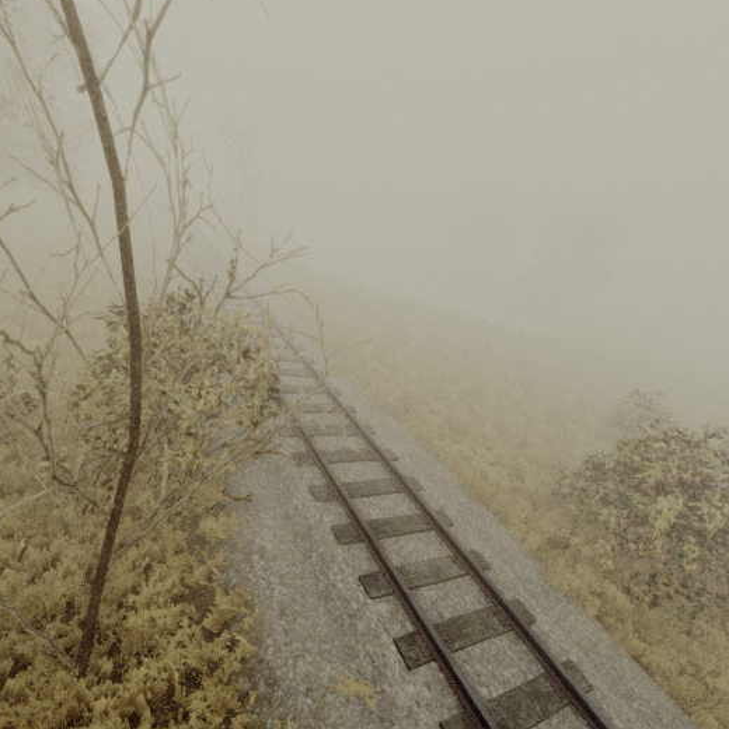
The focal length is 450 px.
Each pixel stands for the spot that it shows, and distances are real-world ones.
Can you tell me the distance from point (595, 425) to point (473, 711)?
14.6 meters

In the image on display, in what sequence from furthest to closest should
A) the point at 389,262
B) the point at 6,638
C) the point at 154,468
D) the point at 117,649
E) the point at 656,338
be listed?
the point at 656,338
the point at 389,262
the point at 154,468
the point at 117,649
the point at 6,638

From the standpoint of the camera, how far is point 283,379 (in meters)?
12.6

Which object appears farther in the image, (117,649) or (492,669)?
(492,669)

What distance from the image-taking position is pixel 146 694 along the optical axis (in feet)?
17.7

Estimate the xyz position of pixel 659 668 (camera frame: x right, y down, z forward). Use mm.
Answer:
(4782, 4881, 7514)

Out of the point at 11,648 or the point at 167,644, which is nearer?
the point at 11,648

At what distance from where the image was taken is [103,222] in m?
25.5

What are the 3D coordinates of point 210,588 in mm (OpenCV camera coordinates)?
(-2206, 3196, 6707)

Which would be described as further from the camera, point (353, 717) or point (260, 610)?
point (260, 610)

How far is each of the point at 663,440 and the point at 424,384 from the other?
293 inches

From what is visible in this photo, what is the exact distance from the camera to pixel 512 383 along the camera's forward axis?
19299mm

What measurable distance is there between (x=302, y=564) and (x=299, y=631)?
110 cm

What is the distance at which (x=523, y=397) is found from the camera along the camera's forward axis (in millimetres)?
18312

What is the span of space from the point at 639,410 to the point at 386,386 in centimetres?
961

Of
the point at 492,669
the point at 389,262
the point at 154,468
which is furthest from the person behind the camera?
the point at 389,262

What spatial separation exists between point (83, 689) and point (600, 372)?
29504 millimetres

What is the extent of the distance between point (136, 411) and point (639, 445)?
30.3ft

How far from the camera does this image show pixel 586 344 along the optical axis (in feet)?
114

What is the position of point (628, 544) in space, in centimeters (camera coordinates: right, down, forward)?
(578, 390, 998)

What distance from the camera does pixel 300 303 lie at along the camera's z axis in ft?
66.5
